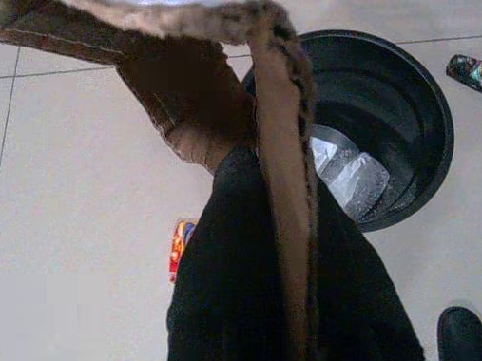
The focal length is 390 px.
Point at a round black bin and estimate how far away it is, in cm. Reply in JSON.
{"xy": [379, 98], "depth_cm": 54.9}
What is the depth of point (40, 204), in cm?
70.4
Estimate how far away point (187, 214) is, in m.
0.67
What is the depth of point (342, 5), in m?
0.77
